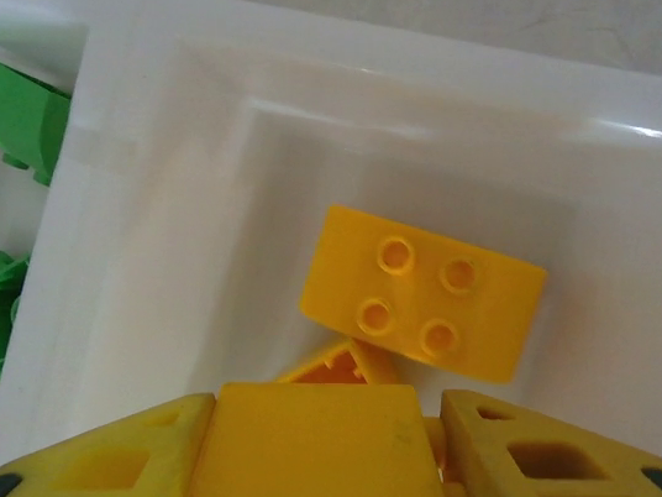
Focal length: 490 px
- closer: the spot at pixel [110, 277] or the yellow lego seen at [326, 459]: yellow lego seen at [326, 459]
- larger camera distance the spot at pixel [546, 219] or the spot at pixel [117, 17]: spot at pixel [546, 219]
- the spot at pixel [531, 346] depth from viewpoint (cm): 15.3
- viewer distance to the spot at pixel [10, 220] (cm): 19.1
